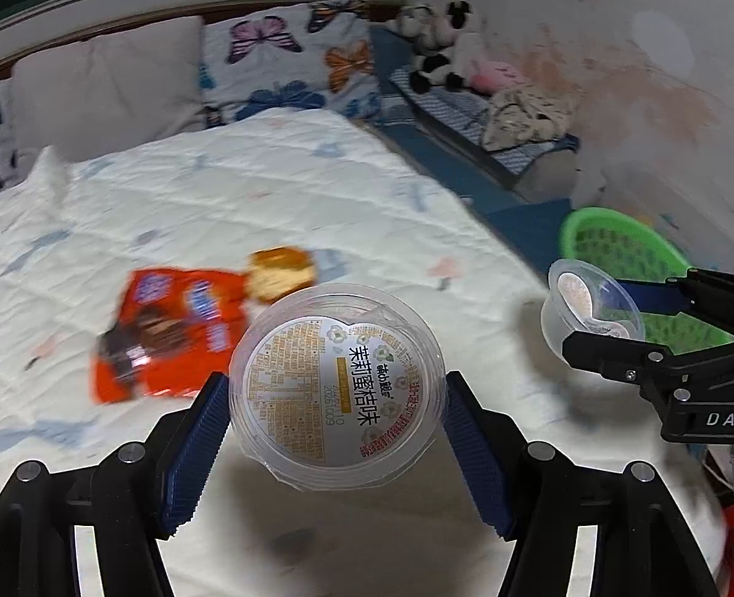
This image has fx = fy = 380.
1. How far is the quilted bed at 223,194 from me, looking through this camera? Use cm. Number only.
33.2
2. Can you see whether the spot at pixel 471,189 or the jelly cup at 337,386 is farther from the camera?
spot at pixel 471,189
3. Depth to the spot at pixel 250,185, please. Use cm. Number only.
34.8
4. For the log: distance between the quilted bed at 223,194 and the jelly cup at 337,386? Use cm. Number only.
27.9
5. Pick the nearer of the spot at pixel 129,52 and the spot at pixel 30,190.
spot at pixel 30,190
6. Depth of the spot at pixel 137,243 from the viewer? Use cm. Number only.
27.4
7. At what distance from the camera does the spot at pixel 285,213 appear? Use cm. Number only.
32.1
